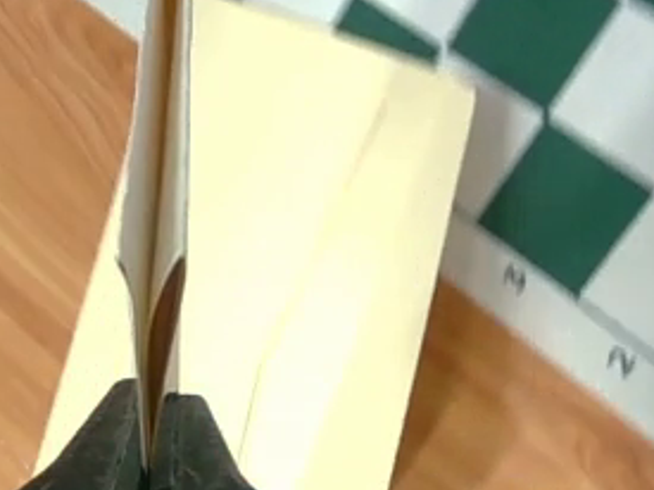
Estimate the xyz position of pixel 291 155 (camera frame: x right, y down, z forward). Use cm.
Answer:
(-1.3, -2.9, 34.1)

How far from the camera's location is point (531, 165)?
30.3cm

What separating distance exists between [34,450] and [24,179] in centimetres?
11.1

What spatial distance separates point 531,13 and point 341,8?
61 millimetres

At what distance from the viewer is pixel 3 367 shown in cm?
41.3

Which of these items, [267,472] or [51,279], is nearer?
[267,472]

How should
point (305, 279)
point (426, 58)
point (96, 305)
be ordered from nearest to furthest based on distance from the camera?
1. point (426, 58)
2. point (305, 279)
3. point (96, 305)

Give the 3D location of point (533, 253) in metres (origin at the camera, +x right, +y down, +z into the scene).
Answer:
(0.058, 0.003, 0.303)

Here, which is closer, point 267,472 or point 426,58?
point 426,58

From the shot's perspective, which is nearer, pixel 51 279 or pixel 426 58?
pixel 426 58

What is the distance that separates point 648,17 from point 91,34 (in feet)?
0.654

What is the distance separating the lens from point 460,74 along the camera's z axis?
1.025ft

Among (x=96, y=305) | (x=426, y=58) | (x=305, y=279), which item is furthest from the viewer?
(x=96, y=305)

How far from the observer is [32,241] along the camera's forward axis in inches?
15.80

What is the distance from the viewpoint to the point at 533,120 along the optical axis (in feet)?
0.991

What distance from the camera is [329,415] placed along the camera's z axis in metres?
0.337

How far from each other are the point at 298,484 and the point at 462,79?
14.1 cm

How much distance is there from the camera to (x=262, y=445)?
349 millimetres

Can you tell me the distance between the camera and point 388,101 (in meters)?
0.324

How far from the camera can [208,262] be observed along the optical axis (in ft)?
1.176

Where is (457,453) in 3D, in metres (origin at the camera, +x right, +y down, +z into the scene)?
(0.039, 0.064, 0.318)

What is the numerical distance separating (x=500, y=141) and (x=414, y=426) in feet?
0.301

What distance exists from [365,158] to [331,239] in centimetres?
2.8
